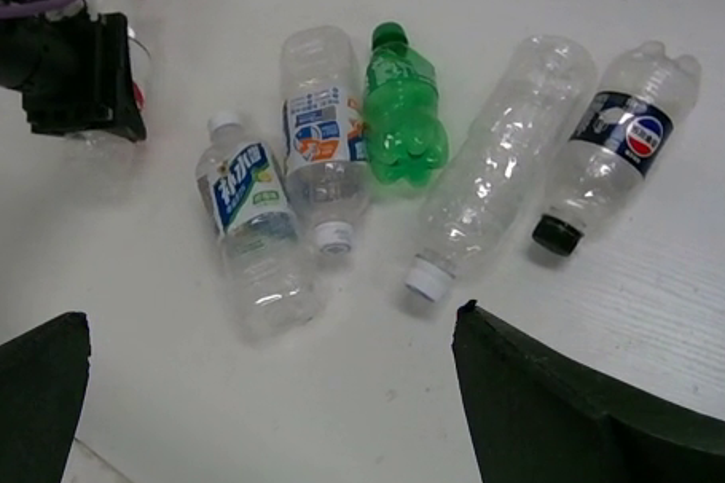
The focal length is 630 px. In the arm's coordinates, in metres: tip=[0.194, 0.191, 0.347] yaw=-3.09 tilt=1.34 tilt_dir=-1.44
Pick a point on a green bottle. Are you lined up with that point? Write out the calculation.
Green bottle: pixel (405, 133)
Where the gripper would land if lowered straight down: (454, 466)
Offset right in the image ~ 0.000 m
Offset up in the image ~ 0.230 m
Image right, in the arm's axes = (cos(yaw), sin(yaw)) = (cos(-3.09), sin(-3.09)) = (-0.999, -0.052)
Image up, in the arm's axes = (-sin(yaw), cos(yaw)) = (0.052, -0.999)
Move = offset right * image right + offset up * image up = 0.000 * (-0.999, -0.052) + 0.230 * (0.052, -0.999) = (0.012, -0.230) m
New position = tip + move = (0.194, 0.191) + (0.012, -0.230) = (0.206, -0.039) m
Length of the move = sqrt(0.012**2 + (-0.230)**2) = 0.230 m
Lined up (within 0.02 m)? 0.230 >= 0.02, so no
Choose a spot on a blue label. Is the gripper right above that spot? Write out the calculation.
Blue label: pixel (620, 123)
Where the gripper would land if lowered straight down: (454, 466)
Offset right in the image ~ 0.143 m
Offset up in the image ~ 0.202 m
Image right, in the arm's axes = (cos(yaw), sin(yaw)) = (cos(-3.09), sin(-3.09)) = (-0.999, -0.052)
Image up, in the arm's axes = (-sin(yaw), cos(yaw)) = (0.052, -0.999)
Move = offset right * image right + offset up * image up = 0.143 * (-0.999, -0.052) + 0.202 * (0.052, -0.999) = (-0.132, -0.209) m
New position = tip + move = (0.194, 0.191) + (-0.132, -0.209) = (0.062, -0.018) m
Length of the move = sqrt((-0.132)**2 + (-0.209)**2) = 0.247 m
Lined up (within 0.02 m)? 0.247 >= 0.02, so no
